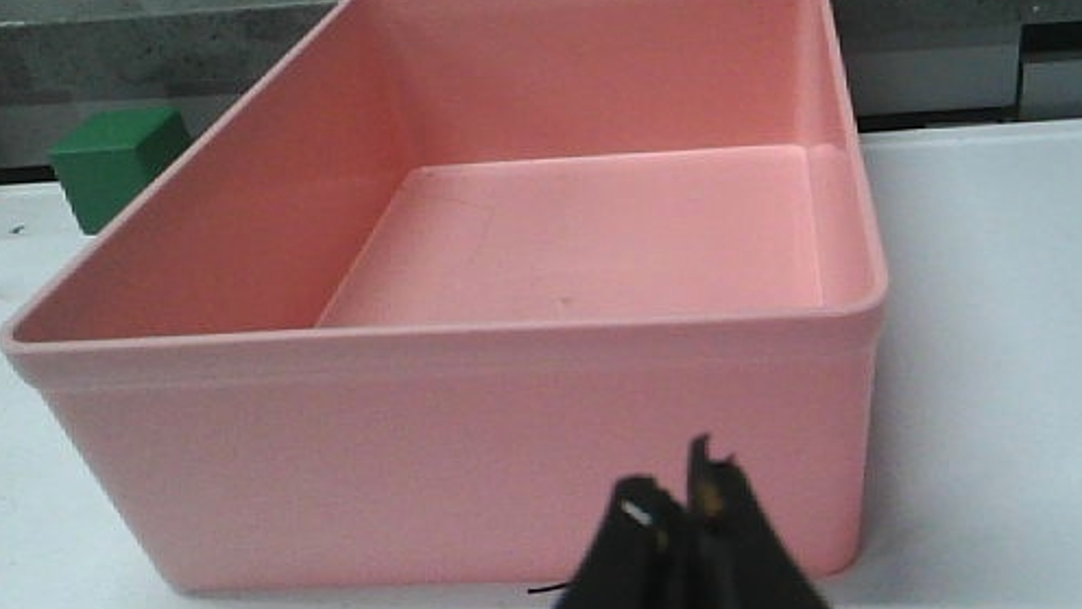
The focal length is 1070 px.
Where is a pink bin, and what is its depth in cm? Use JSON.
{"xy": [526, 232], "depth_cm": 52.2}
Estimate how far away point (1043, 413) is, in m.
0.38
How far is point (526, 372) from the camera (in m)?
0.28
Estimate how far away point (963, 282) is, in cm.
45.6
